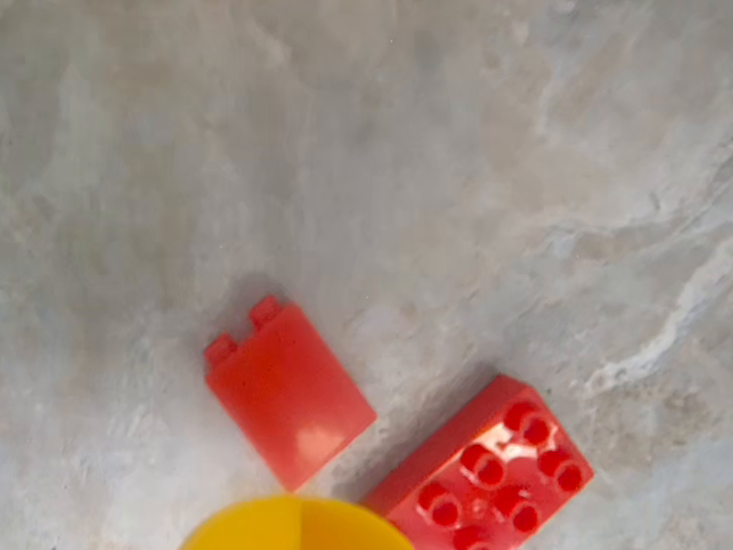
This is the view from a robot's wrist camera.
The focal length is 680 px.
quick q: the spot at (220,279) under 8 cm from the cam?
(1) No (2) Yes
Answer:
1
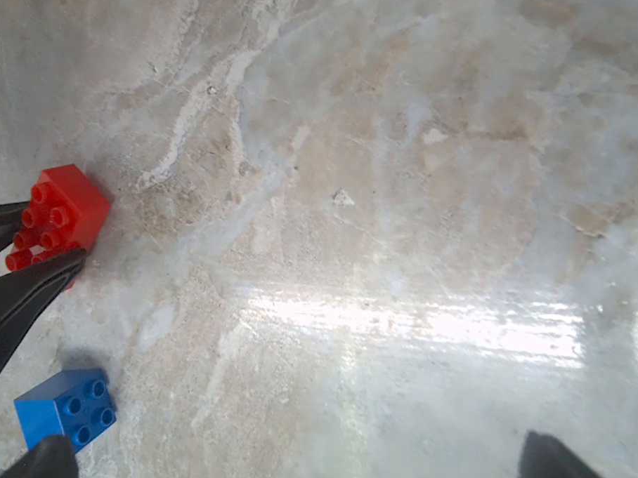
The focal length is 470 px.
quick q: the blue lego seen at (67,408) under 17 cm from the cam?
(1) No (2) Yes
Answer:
1
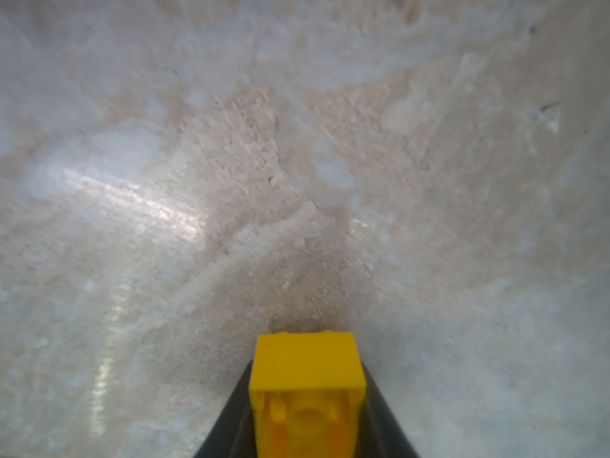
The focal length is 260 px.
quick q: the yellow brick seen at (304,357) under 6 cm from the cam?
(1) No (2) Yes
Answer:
1
